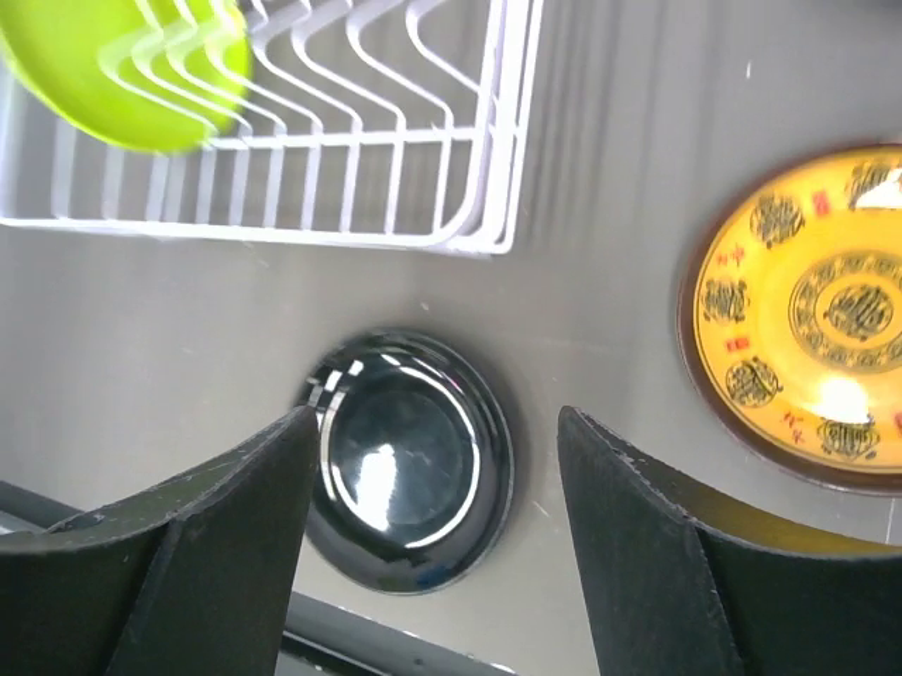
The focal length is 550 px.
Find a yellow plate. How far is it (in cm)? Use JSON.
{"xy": [791, 299], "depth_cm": 25.3}
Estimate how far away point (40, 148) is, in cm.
49.3
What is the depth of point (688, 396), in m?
0.27
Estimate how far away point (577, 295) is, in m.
0.30
